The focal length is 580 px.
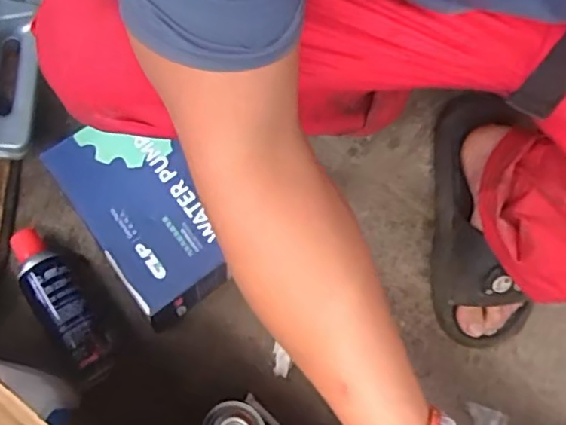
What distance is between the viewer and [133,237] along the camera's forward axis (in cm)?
58.2

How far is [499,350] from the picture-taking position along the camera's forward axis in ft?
2.35

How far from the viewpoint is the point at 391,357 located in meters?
0.38

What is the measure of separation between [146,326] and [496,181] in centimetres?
41.1

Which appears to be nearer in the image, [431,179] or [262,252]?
[262,252]

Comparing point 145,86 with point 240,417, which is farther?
point 240,417

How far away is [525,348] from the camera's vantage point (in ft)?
2.37

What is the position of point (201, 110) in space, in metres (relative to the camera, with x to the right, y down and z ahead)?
(-0.045, -0.056, 0.315)

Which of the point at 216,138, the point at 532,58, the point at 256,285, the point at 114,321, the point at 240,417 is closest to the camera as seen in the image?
the point at 216,138

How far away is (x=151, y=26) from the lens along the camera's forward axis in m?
0.29

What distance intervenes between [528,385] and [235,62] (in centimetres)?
57.5

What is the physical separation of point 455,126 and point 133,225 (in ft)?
1.31

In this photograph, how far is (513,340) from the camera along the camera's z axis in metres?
0.72

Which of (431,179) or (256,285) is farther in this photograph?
(431,179)

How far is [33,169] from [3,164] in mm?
37

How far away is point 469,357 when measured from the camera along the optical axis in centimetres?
70.9

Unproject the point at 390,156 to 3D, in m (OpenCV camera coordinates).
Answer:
(0.131, -0.072, 0.758)

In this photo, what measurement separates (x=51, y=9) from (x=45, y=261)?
0.34m

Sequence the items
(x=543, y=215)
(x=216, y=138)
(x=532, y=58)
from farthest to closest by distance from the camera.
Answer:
(x=543, y=215), (x=532, y=58), (x=216, y=138)

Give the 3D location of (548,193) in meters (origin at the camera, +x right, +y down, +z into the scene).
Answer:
(0.244, -0.019, 0.587)

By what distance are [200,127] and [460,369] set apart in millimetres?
507

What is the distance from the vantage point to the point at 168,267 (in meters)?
0.58

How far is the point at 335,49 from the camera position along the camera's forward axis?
1.396ft
